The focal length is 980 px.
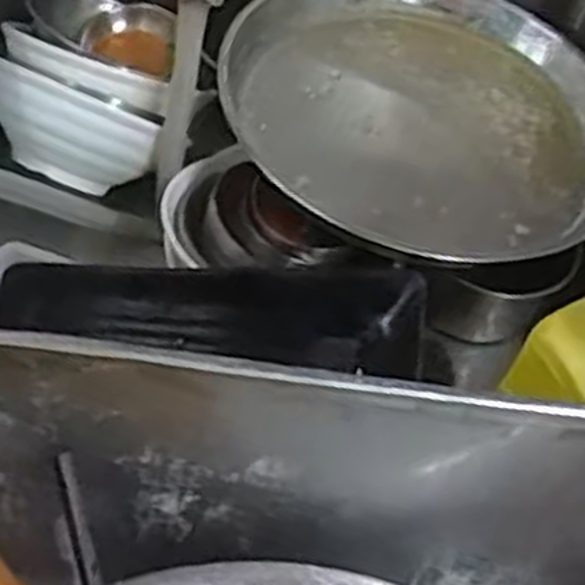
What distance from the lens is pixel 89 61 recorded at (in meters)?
0.69

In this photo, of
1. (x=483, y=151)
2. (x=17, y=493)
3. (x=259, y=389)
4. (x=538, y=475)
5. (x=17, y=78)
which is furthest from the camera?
(x=483, y=151)

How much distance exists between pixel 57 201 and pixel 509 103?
38.0 centimetres

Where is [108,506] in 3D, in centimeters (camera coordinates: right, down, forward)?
(-9.9, 11.5, 52.9)

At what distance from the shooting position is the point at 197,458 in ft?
1.54

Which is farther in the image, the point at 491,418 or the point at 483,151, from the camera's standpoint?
the point at 483,151

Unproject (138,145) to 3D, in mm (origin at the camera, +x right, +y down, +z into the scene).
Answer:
(-114, -109, 713)

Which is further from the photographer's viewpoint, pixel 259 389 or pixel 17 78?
pixel 17 78

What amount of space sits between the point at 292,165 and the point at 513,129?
20.0 cm

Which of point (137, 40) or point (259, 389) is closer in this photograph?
point (259, 389)

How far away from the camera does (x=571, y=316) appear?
1.705 ft

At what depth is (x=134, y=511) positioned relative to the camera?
525 mm

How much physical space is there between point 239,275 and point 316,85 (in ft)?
0.69

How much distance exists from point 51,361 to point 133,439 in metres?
0.07

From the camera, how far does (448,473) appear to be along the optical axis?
0.47 metres

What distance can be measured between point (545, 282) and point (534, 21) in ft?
0.86

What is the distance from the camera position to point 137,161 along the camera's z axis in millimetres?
727

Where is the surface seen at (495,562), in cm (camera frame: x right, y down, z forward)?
(11.1, 14.8, 56.7)

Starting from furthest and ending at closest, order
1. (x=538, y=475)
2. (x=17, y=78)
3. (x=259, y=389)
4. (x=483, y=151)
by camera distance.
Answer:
(x=483, y=151)
(x=17, y=78)
(x=538, y=475)
(x=259, y=389)

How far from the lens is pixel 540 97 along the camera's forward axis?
820 millimetres

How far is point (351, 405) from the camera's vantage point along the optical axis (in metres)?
0.42

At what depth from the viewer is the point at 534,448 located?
0.45 m

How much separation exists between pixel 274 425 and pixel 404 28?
0.52 metres
